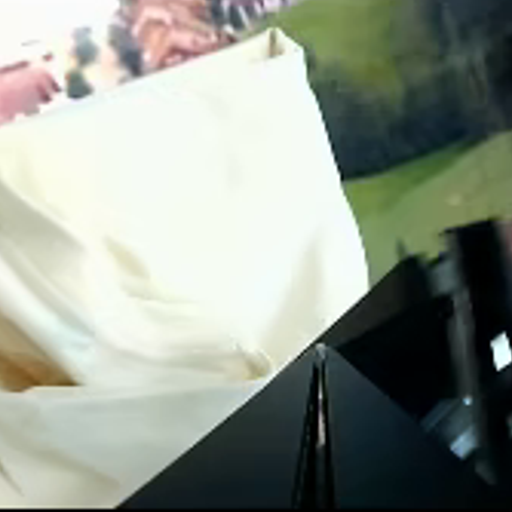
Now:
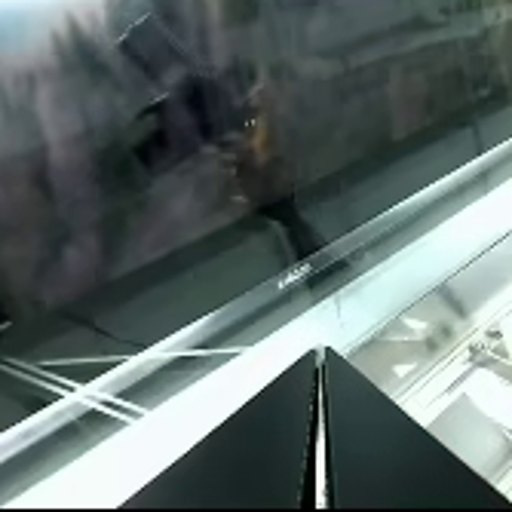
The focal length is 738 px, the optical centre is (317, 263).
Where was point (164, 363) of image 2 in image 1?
out of view
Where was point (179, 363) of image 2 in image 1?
out of view
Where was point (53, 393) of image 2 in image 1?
out of view
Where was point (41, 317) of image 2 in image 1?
out of view
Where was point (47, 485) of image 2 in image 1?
out of view
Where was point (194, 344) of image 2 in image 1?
out of view
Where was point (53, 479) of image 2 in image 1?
out of view
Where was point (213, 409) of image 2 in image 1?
out of view
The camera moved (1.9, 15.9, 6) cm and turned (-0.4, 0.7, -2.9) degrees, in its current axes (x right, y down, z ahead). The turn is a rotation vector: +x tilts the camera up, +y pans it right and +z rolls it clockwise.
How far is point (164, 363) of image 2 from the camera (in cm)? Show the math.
Same point in image 1: out of view, so can't triangulate
Depth by eye ~ 38.9 cm
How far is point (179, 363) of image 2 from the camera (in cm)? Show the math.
Same point in image 1: out of view, so can't triangulate
Depth by eye ~ 39.5 cm
